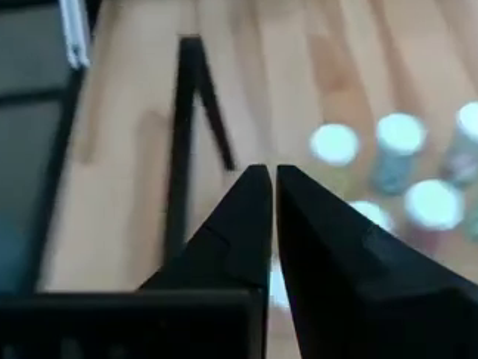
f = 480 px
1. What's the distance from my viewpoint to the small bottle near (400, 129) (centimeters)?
approximately 28.2 cm
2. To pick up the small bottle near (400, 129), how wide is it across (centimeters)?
approximately 2.2 cm
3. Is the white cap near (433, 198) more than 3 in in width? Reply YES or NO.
NO
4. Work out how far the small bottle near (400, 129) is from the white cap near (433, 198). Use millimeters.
approximately 47 mm
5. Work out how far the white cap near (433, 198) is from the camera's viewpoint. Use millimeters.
approximately 253 mm
